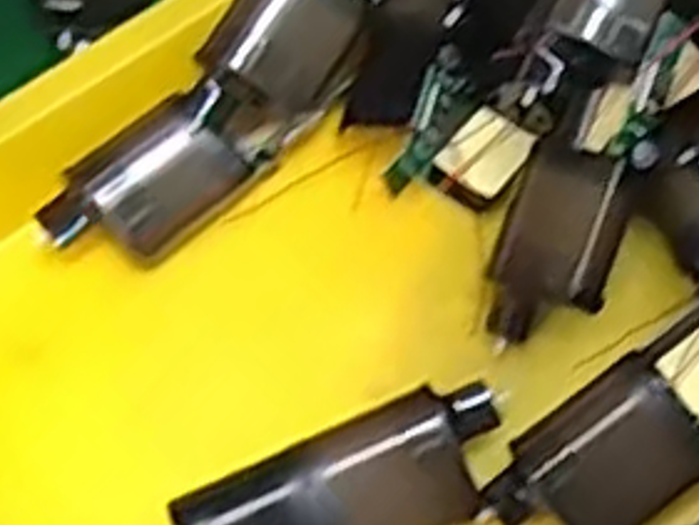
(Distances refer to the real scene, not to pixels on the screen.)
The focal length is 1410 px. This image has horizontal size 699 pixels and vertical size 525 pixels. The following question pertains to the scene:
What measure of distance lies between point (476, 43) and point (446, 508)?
0.14 m

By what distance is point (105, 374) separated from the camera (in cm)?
42.2

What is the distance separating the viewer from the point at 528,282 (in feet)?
1.30

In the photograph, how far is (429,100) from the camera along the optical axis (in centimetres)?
42.5

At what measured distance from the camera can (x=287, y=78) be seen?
0.42m

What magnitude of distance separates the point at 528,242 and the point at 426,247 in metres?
0.04

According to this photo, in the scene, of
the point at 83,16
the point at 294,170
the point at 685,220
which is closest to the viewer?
the point at 685,220

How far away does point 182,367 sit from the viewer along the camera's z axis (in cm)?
42.3

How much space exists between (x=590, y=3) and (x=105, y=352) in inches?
6.82

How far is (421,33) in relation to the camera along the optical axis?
43.0 centimetres

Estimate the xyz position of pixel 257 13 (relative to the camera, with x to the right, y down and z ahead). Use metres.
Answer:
(-0.027, -0.075, 0.426)

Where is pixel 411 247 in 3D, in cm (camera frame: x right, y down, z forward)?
(1.9, -0.4, 42.4)

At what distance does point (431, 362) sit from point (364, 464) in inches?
1.86

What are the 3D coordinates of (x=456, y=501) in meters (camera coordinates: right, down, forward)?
(0.028, 0.063, 0.375)

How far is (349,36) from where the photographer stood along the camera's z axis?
0.43 metres

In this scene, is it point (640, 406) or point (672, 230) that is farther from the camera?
point (672, 230)

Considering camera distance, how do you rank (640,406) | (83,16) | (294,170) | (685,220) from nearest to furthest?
(640,406)
(685,220)
(294,170)
(83,16)

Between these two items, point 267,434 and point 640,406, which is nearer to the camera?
point 640,406

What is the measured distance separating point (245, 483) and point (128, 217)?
90 millimetres

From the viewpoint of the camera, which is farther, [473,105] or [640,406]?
[473,105]

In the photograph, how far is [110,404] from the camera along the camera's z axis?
1.371 ft

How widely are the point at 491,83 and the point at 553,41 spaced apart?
44mm

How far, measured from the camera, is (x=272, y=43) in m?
0.42
